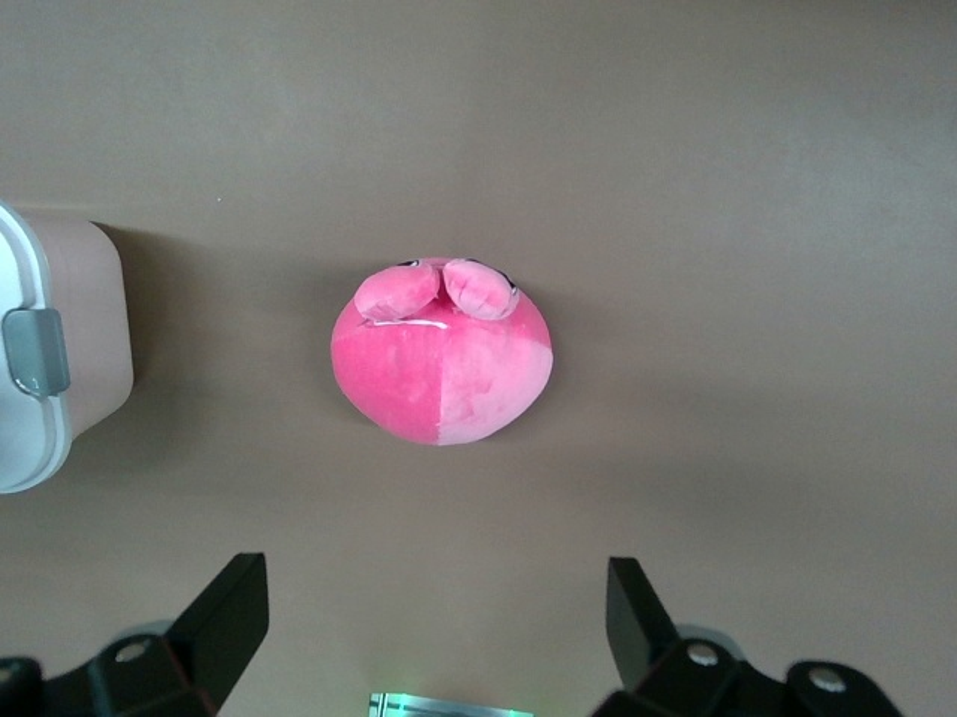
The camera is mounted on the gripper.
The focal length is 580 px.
Prompt: In the camera's image, would moving the lid straight to the left head it toward the toy?
[A] yes [B] no
Response: B

Prompt: To approach the lid from its side facing toward the gripper, should you come in from the left or right, in the camera's view?
[A] left [B] right
Response: B

